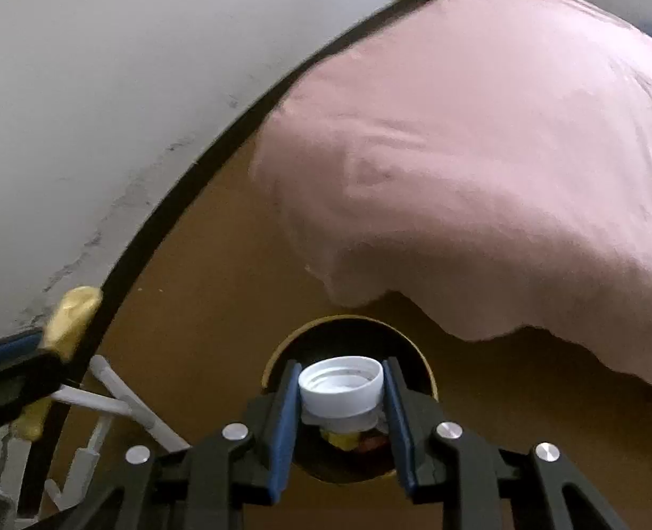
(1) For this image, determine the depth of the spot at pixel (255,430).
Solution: 7.7 cm
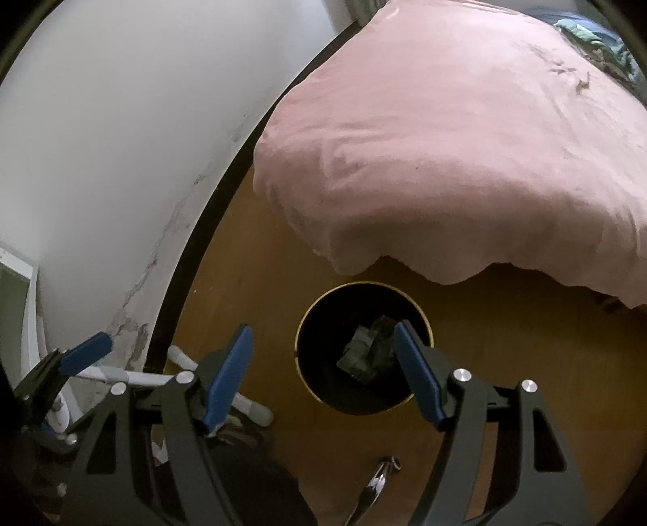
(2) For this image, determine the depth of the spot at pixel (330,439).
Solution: 53.8 cm
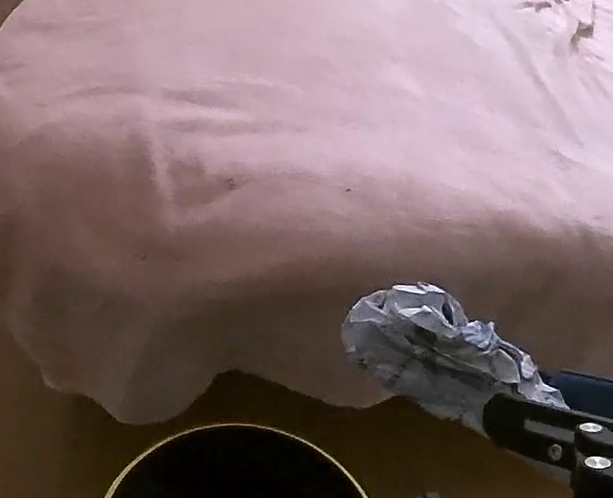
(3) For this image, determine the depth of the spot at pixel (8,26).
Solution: 44.7 cm
